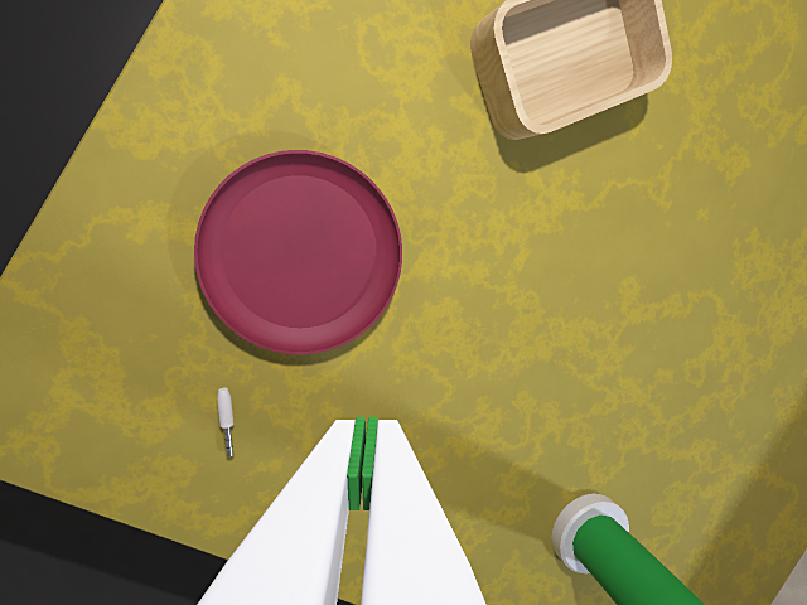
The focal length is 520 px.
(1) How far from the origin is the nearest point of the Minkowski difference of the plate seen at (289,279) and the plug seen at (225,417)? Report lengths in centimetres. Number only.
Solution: 5
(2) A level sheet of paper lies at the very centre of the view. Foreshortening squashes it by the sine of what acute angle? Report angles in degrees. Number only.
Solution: 71
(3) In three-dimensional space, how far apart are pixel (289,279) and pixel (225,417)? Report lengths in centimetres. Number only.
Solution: 13
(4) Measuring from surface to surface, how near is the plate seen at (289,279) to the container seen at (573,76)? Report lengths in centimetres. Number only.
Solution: 13
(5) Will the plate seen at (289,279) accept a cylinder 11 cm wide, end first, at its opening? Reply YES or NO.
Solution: YES.
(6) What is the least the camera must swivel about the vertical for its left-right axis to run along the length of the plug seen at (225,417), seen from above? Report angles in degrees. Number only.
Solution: 88
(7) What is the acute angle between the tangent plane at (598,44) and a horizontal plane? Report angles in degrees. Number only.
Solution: 0
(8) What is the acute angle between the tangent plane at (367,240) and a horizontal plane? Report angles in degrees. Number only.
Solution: 0
